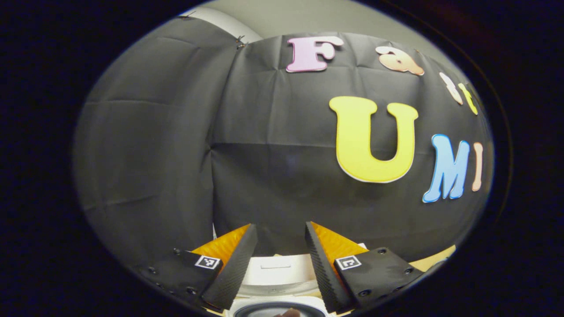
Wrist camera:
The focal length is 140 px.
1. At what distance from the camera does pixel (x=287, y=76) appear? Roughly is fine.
Roughly 0.57 metres.
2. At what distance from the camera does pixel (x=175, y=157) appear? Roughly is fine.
Roughly 0.51 metres.
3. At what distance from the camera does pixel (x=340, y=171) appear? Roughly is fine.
Roughly 0.50 metres.
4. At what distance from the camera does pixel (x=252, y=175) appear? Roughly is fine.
Roughly 0.65 metres.
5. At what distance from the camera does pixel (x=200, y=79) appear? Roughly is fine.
Roughly 0.55 metres.
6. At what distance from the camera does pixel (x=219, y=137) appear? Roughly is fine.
Roughly 0.71 metres.
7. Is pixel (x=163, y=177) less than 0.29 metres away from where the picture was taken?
No.
